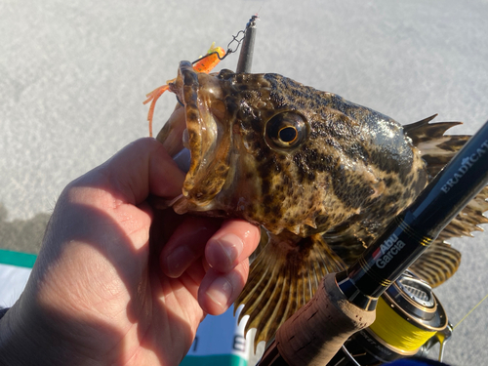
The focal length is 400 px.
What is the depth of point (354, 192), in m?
0.140
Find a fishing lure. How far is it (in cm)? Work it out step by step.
Position in the image: (197, 66)
Edges: (147, 113), (222, 48)
Apparent size = √((222 - 147)² + (113 - 48)²) = 99 px
Actual size ≈ 4.5 cm
Depth = focal length · actual size / apparent size = 400 · 4.5 / 99 = 18.2 cm
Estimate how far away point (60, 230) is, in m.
0.125
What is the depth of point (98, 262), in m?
0.121
